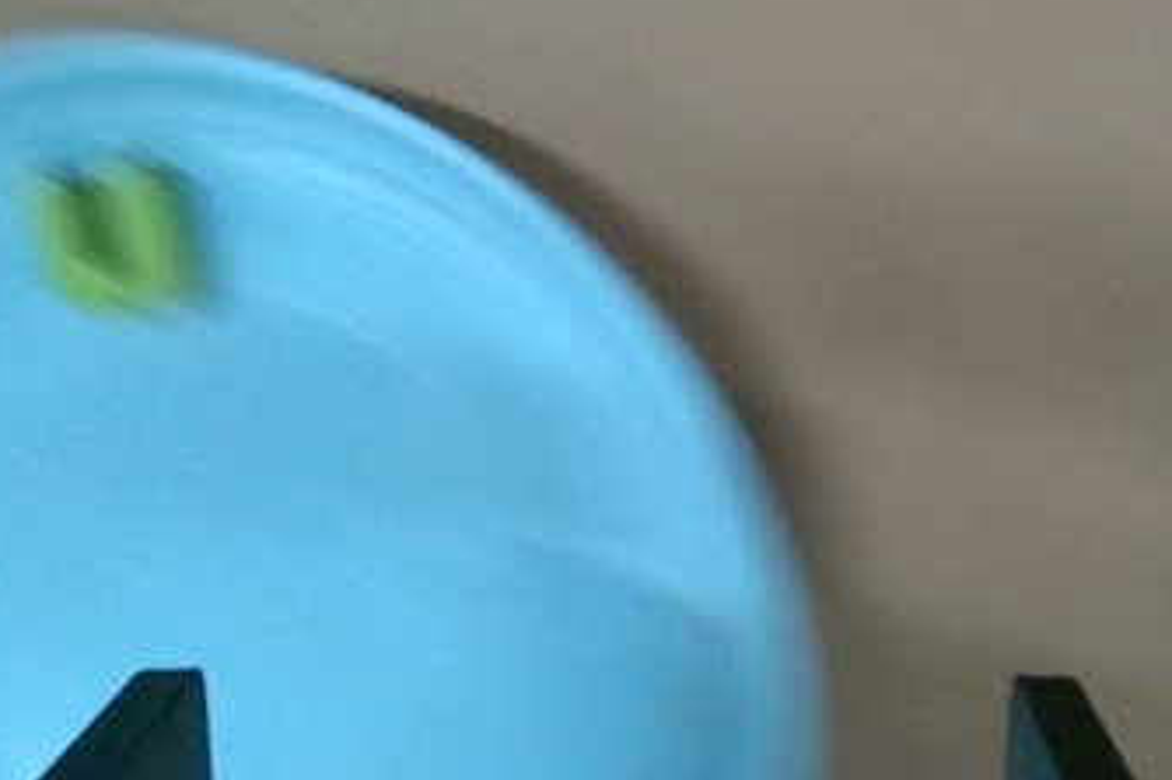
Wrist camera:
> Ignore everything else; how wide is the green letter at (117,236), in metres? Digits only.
0.025
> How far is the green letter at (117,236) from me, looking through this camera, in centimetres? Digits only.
21.5
